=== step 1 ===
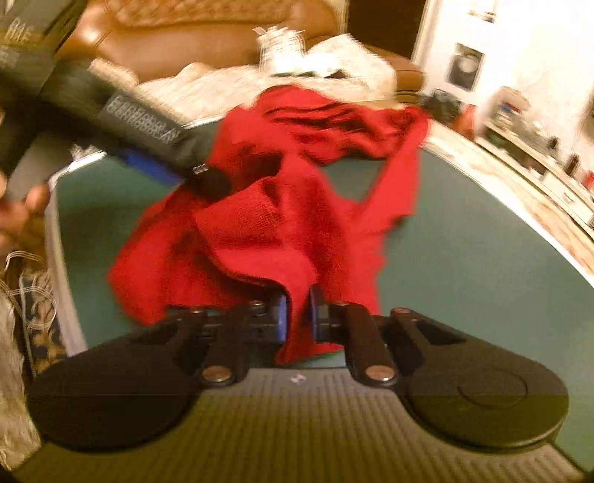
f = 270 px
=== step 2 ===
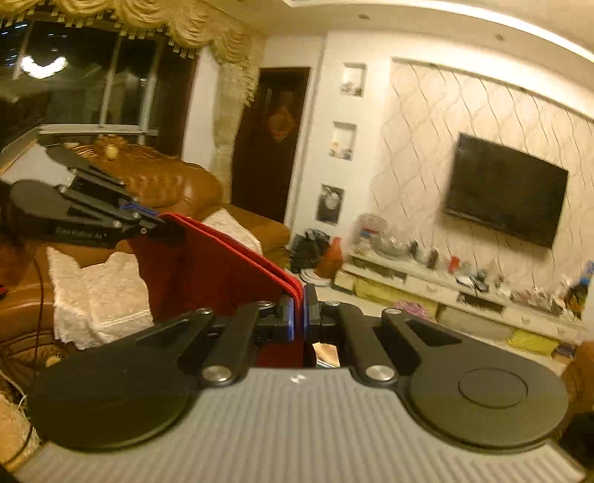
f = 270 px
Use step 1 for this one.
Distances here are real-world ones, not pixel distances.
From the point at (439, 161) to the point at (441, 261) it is 305 millimetres.
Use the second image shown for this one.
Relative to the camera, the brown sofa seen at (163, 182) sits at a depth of 1880 millimetres.
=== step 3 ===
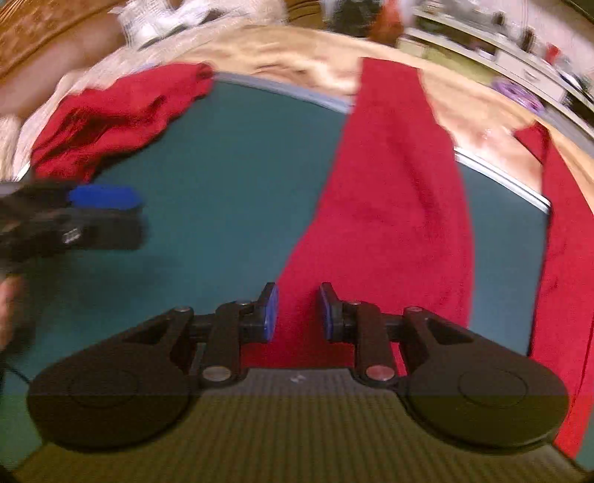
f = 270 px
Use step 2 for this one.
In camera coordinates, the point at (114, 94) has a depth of 2341 millimetres.
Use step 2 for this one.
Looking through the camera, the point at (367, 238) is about 2418 millimetres away.
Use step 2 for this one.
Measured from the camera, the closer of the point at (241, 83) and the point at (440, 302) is the point at (440, 302).
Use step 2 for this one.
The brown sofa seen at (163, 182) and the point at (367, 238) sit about 1760 millimetres from each other.
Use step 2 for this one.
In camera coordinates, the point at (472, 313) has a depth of 1904 millimetres.
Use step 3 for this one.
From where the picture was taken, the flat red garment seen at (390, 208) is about 195 millimetres away.
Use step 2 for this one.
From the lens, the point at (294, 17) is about 2369 millimetres away.
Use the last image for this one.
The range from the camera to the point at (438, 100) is 314 millimetres.
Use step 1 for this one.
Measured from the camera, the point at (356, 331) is 77 millimetres away.
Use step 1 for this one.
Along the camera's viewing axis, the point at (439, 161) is 535 millimetres out.
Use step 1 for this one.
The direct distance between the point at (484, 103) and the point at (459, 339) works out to 2268 millimetres.
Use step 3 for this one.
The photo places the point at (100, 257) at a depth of 178 millimetres.
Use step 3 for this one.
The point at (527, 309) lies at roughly 151 millimetres from the camera.
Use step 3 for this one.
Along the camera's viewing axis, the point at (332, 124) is 252 millimetres out.
